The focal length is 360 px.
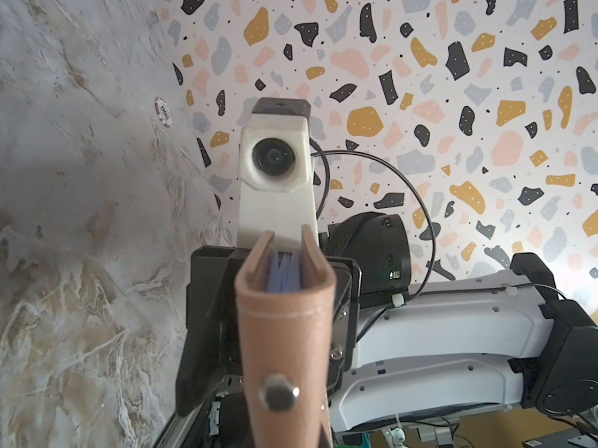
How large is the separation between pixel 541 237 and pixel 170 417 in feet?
2.34

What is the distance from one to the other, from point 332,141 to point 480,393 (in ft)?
1.54

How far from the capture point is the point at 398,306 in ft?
0.94

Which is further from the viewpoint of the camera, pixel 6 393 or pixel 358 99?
pixel 358 99

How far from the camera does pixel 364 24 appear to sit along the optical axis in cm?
65.5

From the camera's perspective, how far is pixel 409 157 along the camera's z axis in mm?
695

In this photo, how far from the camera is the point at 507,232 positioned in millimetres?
716

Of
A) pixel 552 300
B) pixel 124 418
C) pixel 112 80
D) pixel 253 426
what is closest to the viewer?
pixel 253 426

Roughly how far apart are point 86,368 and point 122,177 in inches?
7.54

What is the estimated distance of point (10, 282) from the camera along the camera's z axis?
23.1 centimetres

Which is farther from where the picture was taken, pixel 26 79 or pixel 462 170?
pixel 462 170

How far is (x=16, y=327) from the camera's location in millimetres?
227

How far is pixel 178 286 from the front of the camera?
1.451 ft

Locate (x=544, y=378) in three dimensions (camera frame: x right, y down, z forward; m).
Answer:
(0.209, 0.124, 0.314)

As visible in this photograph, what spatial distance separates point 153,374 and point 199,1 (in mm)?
607

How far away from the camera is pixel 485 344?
0.32 meters

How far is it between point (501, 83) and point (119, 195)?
653 mm

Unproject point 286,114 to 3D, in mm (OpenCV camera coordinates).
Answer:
(-7, -50, 179)

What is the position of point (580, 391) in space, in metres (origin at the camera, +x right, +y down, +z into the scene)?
(0.245, 0.137, 0.321)

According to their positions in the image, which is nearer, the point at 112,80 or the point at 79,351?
the point at 79,351

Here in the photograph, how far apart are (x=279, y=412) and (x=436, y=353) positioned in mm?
297

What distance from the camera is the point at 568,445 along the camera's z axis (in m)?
0.66

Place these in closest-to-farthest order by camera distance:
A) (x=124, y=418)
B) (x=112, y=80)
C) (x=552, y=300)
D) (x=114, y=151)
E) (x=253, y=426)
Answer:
(x=253, y=426)
(x=124, y=418)
(x=552, y=300)
(x=114, y=151)
(x=112, y=80)
